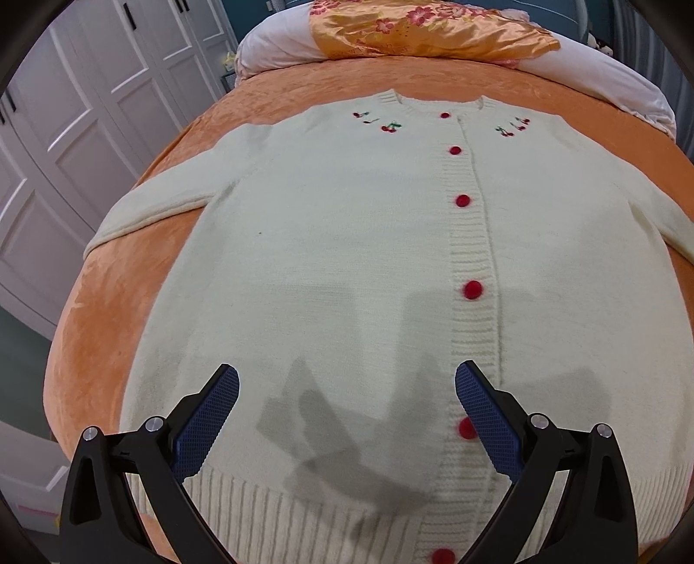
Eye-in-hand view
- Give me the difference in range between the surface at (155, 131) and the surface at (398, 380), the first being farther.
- 741 mm
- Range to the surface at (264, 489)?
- 119 mm
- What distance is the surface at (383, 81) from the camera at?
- 413 mm
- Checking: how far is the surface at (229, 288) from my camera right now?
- 198 mm
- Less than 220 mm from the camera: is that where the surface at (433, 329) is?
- yes
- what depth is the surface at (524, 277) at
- 156 mm
